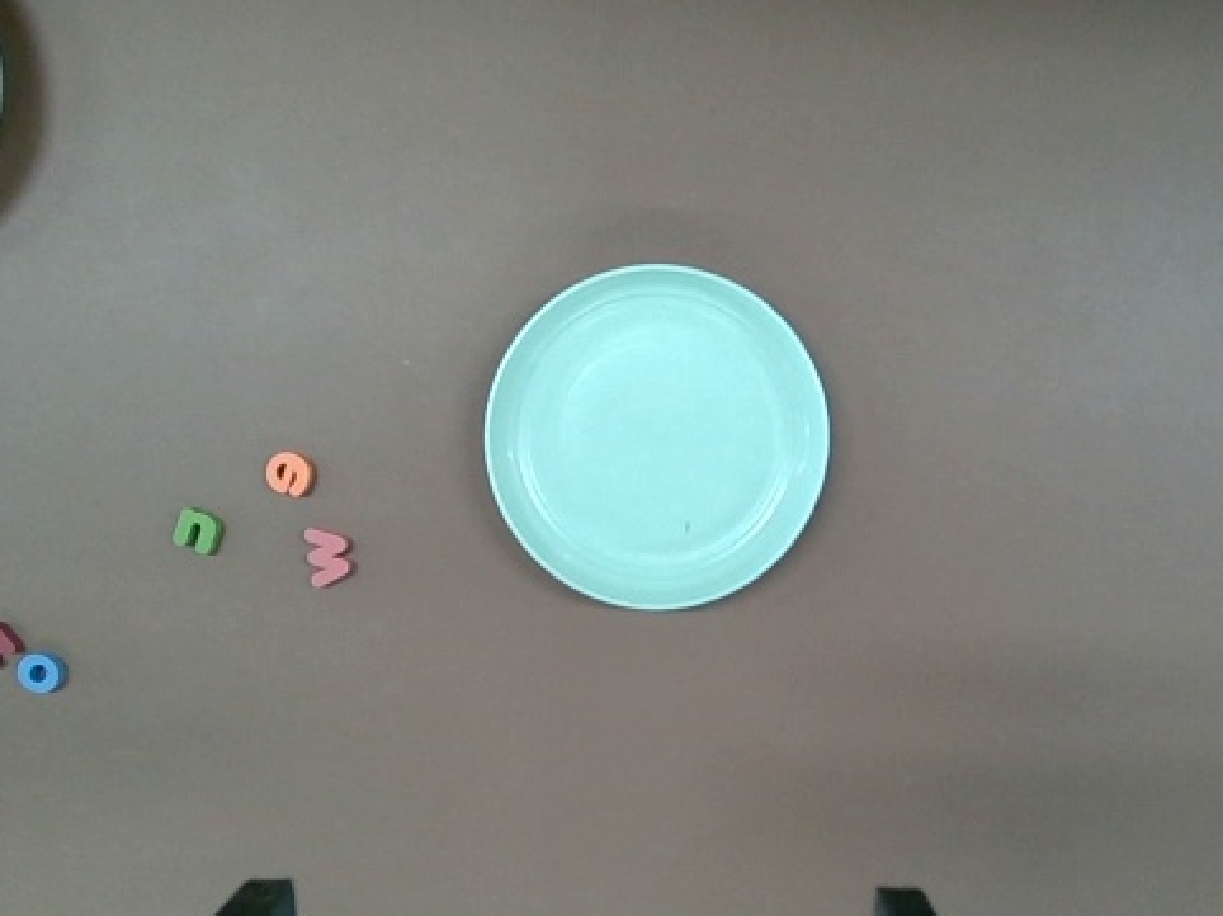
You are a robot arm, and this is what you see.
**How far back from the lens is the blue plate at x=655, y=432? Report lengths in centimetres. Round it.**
59 cm

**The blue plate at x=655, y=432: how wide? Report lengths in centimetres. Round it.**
20 cm

